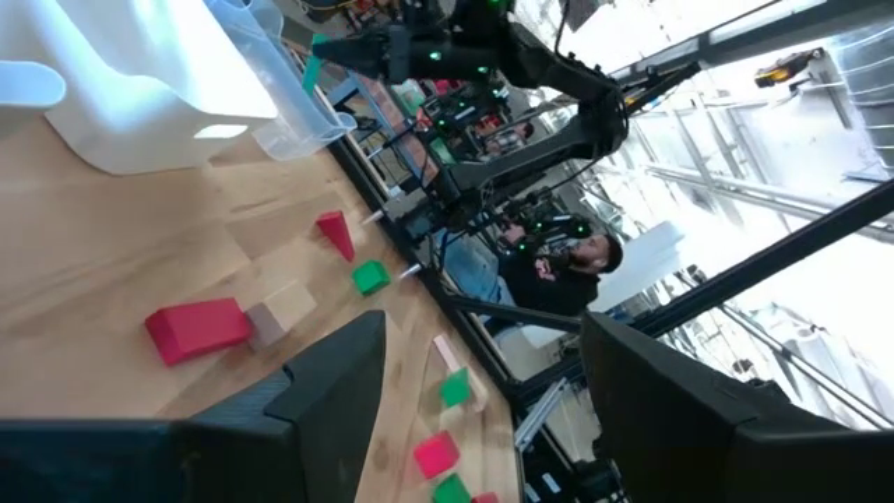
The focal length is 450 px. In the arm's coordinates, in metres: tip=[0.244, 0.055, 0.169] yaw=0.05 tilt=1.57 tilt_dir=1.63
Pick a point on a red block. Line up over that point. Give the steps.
Red block: at (193, 329)
Where the gripper would land: below the picture
Error right in the picture ≈ -0.030 m
Error up in the picture ≈ 0.142 m
Picture right, in the arm's axes = (cos(yaw), sin(yaw)) = (cos(0.05), sin(0.05)) = (0.999, 0.050)
Picture up, in the arm's axes = (-sin(yaw), cos(yaw)) = (-0.050, 0.999)
Move = error right * picture right + error up * picture up = -0.030 * (0.999, 0.050) + 0.142 * (-0.050, 0.999) = (-0.037, 0.140) m
Goal = tip + move = (0.244, 0.055) + (-0.037, 0.140) = (0.207, 0.195) m
Distance to move = sqrt((-0.037)^2 + 0.140^2) = 0.145 m
Lined up before the move (within 0.02 m)? 0.145 >= 0.02, so no
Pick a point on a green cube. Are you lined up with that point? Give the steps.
Green cube: at (370, 274)
Where the gripper would land: below the picture
Error right in the picture ≈ 0.061 m
Error up in the picture ≈ 0.408 m
Picture right, in the arm's axes = (cos(yaw), sin(yaw)) = (cos(0.05), sin(0.05)) = (0.999, 0.050)
Picture up, in the arm's axes = (-sin(yaw), cos(yaw)) = (-0.050, 0.999)
Move = error right * picture right + error up * picture up = 0.061 * (0.999, 0.050) + 0.408 * (-0.050, 0.999) = (0.041, 0.411) m
Goal = tip + move = (0.244, 0.055) + (0.041, 0.411) = (0.285, 0.466) m
Distance to move = sqrt(0.041^2 + 0.411^2) = 0.413 m
Lined up (within 0.02 m)? 0.413 >= 0.02, so no
